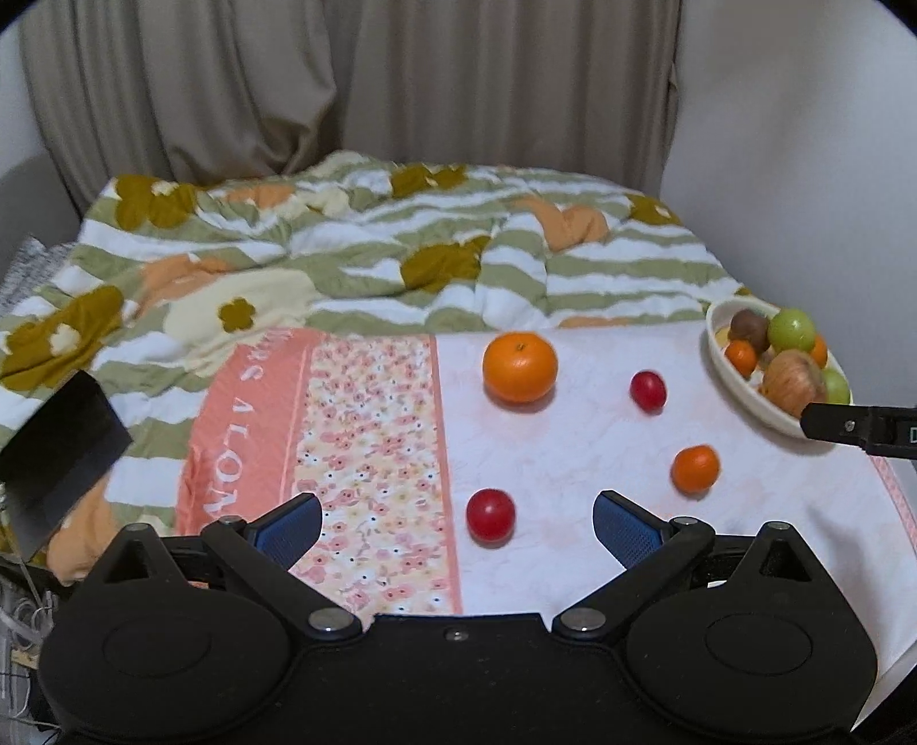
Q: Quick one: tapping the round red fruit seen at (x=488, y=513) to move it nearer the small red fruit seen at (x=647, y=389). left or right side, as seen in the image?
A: left
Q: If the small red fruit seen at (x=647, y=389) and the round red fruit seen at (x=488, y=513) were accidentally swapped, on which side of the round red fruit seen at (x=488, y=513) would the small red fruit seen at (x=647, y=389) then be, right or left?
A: left
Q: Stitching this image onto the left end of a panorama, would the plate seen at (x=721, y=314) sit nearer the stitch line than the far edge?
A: yes
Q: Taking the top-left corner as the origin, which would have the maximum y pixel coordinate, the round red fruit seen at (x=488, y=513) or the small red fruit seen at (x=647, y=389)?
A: the round red fruit
